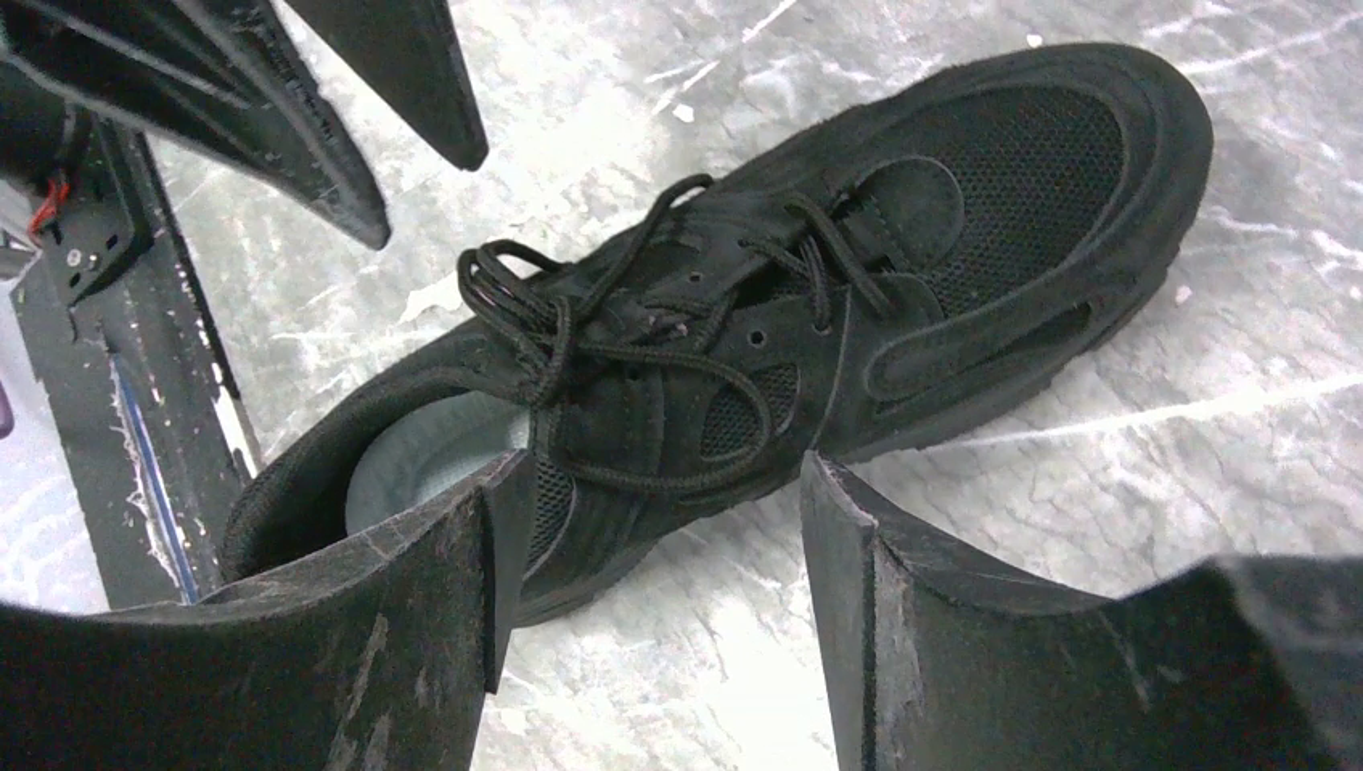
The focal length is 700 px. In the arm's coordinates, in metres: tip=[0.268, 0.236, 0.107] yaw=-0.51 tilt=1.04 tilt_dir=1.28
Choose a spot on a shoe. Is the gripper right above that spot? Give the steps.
Shoe: at (834, 305)
Where the gripper would land: (700, 469)
Gap right in the picture ≈ 0.033 m
Gap up in the picture ≈ 0.039 m
Picture right, in the arm's axes = (cos(yaw), sin(yaw)) = (cos(-0.51), sin(-0.51)) = (0.873, -0.488)
Picture up, in the arm's axes = (-sin(yaw), cos(yaw)) = (0.488, 0.873)
Move = gap right × picture right + gap up × picture up = 0.033 × (0.873, -0.488) + 0.039 × (0.488, 0.873) = (0.048, 0.018) m
Goal = tip + move = (0.268, 0.236) + (0.048, 0.018) = (0.316, 0.254) m
Distance to move = √(0.048² + 0.018²) = 0.051 m
Lined up (within 0.02 m)? 0.051 ≥ 0.02, so no
